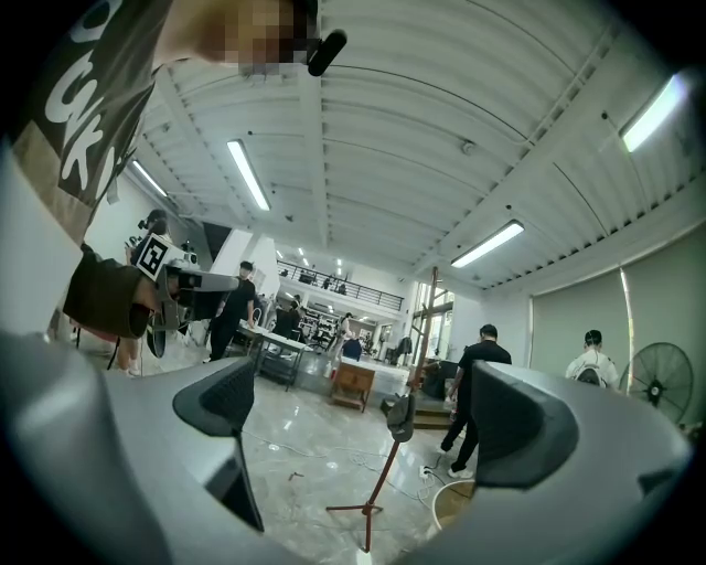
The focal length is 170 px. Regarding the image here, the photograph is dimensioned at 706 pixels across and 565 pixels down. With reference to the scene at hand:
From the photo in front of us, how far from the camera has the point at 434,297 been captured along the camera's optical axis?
900 millimetres

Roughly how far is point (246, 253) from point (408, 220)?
3203 mm

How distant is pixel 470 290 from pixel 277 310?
4498 millimetres

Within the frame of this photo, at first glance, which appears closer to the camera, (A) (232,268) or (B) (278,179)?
(B) (278,179)

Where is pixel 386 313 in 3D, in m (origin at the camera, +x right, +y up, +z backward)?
(1.049, -1.071, -5.192)

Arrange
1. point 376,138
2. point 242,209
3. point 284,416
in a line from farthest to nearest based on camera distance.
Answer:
point 242,209 > point 284,416 > point 376,138

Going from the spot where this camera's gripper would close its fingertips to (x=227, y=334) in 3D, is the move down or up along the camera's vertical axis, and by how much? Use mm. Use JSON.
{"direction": "down", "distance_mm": 792}

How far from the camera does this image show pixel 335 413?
6.911 feet

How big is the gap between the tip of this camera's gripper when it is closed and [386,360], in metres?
6.356

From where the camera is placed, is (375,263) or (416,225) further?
(375,263)

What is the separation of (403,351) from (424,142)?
20.400 ft

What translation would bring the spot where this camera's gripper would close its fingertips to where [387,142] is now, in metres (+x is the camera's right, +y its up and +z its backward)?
(0.333, 1.379, -1.206)

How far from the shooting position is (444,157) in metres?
1.260

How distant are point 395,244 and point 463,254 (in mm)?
1218

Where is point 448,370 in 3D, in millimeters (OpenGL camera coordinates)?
(2153, -2044, -3214)

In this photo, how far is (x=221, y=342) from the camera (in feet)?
6.757

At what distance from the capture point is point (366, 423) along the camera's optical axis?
201.1 cm

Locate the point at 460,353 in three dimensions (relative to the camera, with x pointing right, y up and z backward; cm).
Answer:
(278.6, -191.2, -369.6)

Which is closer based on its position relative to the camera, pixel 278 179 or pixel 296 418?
pixel 296 418

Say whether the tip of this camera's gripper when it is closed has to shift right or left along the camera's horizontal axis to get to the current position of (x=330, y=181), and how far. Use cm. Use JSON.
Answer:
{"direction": "left", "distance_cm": 30.1}

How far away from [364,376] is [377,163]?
3031mm

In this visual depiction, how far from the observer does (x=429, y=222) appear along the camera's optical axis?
216.3cm

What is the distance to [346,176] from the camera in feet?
6.040

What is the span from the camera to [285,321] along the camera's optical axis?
11.167 feet

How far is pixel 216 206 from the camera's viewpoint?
3201 mm

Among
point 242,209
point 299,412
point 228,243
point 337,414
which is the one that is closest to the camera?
point 299,412

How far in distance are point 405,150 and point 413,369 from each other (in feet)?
17.389
